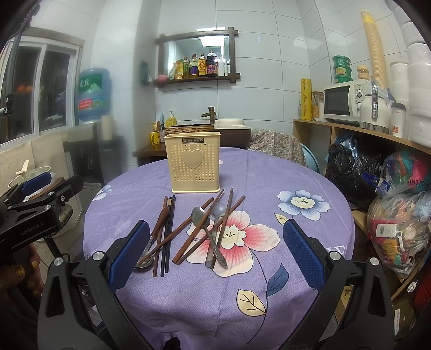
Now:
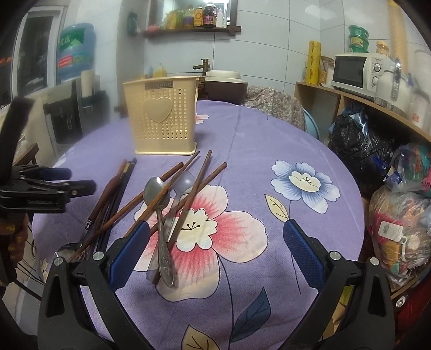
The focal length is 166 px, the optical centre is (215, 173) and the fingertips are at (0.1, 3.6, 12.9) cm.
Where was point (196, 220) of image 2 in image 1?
[231, 231]
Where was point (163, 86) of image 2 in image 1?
[196, 141]
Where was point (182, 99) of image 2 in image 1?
[210, 151]
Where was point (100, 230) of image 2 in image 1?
[162, 243]
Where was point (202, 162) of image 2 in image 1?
[228, 196]
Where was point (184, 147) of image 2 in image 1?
[212, 186]
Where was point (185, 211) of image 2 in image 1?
[223, 226]
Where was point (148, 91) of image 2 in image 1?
[185, 144]
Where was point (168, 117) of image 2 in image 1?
[200, 164]
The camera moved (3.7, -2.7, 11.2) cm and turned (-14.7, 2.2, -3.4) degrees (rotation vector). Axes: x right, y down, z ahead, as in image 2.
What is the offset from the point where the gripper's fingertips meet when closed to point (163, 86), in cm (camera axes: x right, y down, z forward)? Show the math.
In image 1: (196, 141)
Lens distortion: too large to triangulate
Depth by eye ≈ 24.6 cm
Right of the camera ≈ -8.9 cm
Down from the camera ≈ -15.1 cm
From the fingertips = (right, down, depth) − fingertips = (-8.9, -15.1, 24.6) − (0.1, 3.6, 12.9) = (-9.0, -18.7, 11.7) cm
Between the fingers? no
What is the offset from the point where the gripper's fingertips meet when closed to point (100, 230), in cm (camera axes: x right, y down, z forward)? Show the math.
In image 1: (162, 243)
Lens distortion: too large to triangulate
Depth by eye ≈ 15.7 cm
Right of the camera ≈ -14.1 cm
Down from the camera ≈ 6.9 cm
From the fingertips = (right, down, depth) − fingertips = (-14.1, 6.9, 15.7) − (0.1, 3.6, 12.9) = (-14.2, 3.3, 2.8) cm
Between the fingers? no
